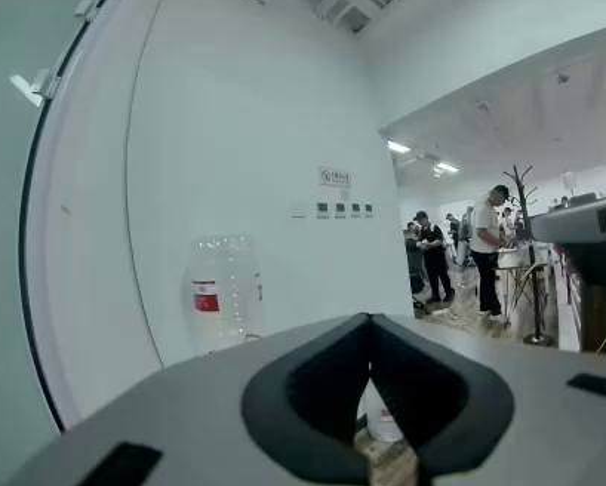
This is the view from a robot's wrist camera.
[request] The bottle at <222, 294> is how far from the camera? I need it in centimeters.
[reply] I'd say 75.8 centimeters.
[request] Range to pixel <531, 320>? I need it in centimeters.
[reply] I'd estimate 172.1 centimeters.
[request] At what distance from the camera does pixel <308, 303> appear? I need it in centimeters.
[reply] Depth: 120.5 centimeters.
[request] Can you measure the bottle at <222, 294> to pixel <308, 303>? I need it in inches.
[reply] Estimated: 21.9 inches.
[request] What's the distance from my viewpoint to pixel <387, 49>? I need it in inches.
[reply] I'd estimate 57.3 inches.
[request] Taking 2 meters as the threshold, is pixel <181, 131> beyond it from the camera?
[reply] no
